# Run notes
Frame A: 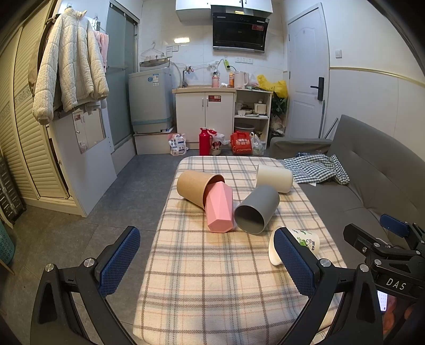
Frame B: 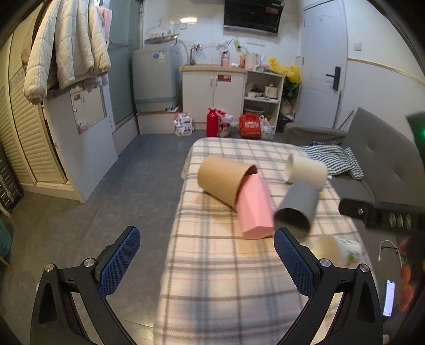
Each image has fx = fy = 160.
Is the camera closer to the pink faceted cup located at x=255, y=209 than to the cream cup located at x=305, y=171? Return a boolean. True
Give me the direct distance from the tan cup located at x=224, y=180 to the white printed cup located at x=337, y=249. 20.9 cm
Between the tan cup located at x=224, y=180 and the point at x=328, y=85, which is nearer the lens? The tan cup located at x=224, y=180
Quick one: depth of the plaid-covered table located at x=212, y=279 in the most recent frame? 19.7 cm
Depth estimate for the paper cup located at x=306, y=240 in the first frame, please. 22.6 cm
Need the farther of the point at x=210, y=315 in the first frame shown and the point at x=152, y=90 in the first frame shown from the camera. The point at x=152, y=90 in the first frame shown
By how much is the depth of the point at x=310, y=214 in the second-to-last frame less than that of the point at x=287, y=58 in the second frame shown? 120.1 cm
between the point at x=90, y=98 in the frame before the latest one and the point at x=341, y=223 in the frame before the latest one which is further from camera The point at x=90, y=98 in the frame before the latest one
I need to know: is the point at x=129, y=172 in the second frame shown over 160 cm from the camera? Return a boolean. False
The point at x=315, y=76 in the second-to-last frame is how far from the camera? 114.9 cm
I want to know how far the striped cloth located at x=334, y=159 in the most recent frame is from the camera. 77.4 cm
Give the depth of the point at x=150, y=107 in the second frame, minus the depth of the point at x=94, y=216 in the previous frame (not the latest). 66.7 cm
